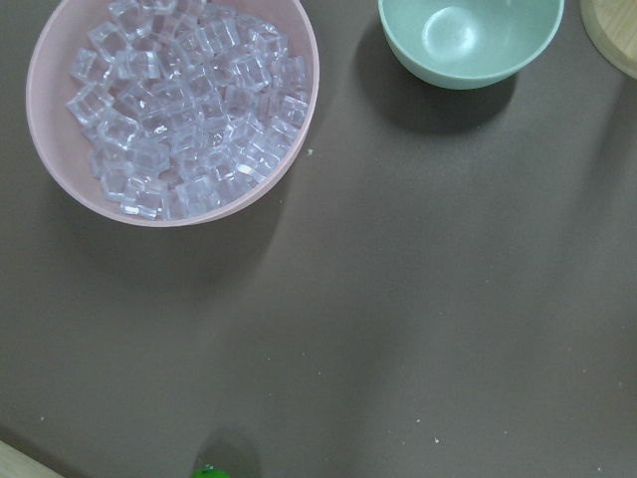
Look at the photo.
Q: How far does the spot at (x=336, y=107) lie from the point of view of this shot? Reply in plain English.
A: Its depth is about 391 mm.
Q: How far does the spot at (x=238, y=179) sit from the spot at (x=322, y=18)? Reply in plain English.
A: Just about 180 mm.
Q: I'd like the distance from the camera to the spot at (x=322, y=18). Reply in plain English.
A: 405 mm from the camera.
